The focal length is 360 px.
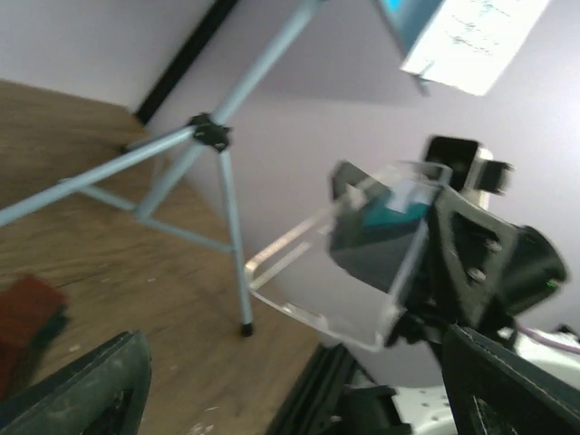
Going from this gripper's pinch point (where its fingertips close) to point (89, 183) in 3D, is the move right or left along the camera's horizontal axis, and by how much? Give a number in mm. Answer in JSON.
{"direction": "left", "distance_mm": 219}

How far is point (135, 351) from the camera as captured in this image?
8.7 cm

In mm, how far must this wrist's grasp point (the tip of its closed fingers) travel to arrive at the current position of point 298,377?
562

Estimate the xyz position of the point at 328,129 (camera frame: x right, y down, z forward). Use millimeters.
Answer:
(73, -191, 741)

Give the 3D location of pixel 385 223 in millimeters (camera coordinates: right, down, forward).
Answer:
(55, 2, 213)

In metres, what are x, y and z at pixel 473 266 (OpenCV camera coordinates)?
(0.105, 0.027, 0.206)

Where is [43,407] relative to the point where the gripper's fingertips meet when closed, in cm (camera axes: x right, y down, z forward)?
(-4.1, -0.4, -3.8)

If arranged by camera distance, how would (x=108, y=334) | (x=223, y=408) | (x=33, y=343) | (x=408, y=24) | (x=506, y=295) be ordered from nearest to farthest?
(x=33, y=343)
(x=506, y=295)
(x=408, y=24)
(x=108, y=334)
(x=223, y=408)

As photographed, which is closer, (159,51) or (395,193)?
(395,193)

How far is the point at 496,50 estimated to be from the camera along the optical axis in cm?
47.7

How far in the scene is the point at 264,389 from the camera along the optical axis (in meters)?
0.531

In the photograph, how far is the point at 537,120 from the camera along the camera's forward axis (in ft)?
2.044

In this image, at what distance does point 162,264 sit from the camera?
56.0 cm

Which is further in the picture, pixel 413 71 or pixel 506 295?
pixel 413 71

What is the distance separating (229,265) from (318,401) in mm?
289

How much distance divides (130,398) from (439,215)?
0.151m

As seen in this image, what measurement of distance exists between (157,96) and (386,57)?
541mm

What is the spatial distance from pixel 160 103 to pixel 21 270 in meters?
0.594

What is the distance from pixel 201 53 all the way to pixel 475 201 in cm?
76.7

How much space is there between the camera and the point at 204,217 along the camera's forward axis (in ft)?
2.459

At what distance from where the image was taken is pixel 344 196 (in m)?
0.216

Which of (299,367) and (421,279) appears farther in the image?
(299,367)

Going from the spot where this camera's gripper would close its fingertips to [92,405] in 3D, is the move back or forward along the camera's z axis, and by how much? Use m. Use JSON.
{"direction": "back", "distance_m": 0.025}

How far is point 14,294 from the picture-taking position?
0.171 m

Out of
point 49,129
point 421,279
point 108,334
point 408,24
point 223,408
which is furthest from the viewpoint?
point 49,129

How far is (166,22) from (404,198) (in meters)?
0.728

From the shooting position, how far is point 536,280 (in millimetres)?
276
